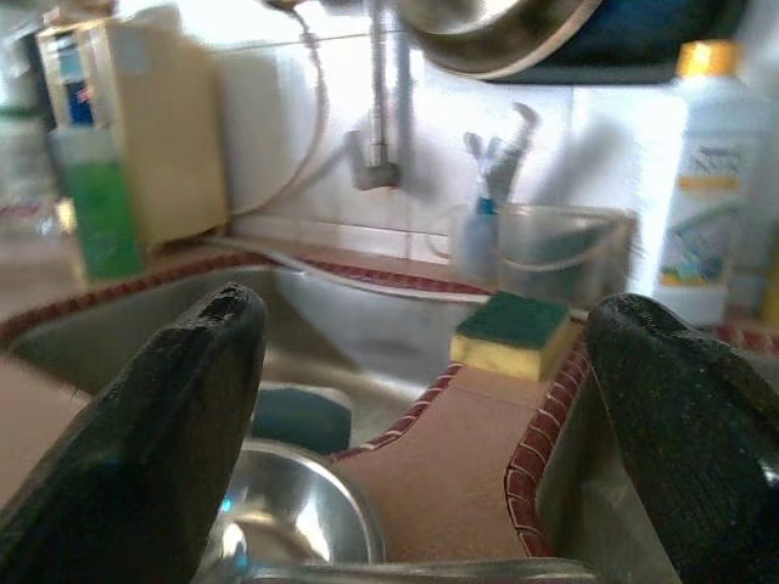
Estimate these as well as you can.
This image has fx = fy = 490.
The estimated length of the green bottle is 0.165m.
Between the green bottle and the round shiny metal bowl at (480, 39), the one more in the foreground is the round shiny metal bowl.
